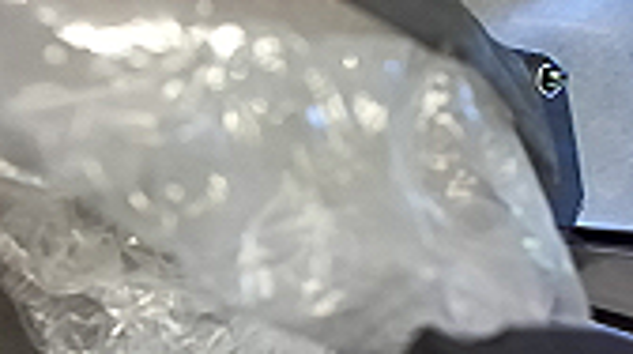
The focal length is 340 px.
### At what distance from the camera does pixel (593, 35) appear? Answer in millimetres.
Roughly 1076 millimetres.

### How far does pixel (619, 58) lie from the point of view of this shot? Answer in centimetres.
Roughly 115.2 centimetres.

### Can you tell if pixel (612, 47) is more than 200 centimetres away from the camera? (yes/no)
No.

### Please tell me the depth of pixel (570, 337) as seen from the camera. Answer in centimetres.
Roughly 9.7 centimetres.

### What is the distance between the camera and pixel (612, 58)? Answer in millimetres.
Roughly 1131 millimetres.

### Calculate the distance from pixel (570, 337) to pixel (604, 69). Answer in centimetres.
Roughly 140.1 centimetres.

